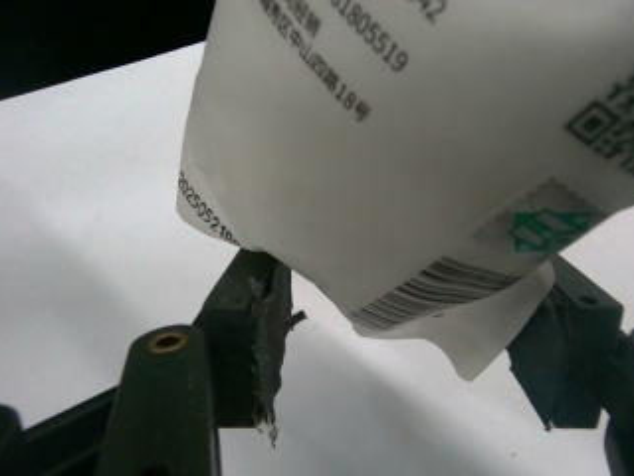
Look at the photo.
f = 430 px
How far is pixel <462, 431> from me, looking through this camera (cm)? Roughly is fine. ~13 centimetres.
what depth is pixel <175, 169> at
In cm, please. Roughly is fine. ~25 centimetres.
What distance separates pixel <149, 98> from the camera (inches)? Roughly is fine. ~13 inches.
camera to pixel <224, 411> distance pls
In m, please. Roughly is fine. ~0.08 metres.
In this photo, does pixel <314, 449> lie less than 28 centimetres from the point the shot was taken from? Yes.
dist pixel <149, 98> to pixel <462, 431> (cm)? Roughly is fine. ~30 centimetres.
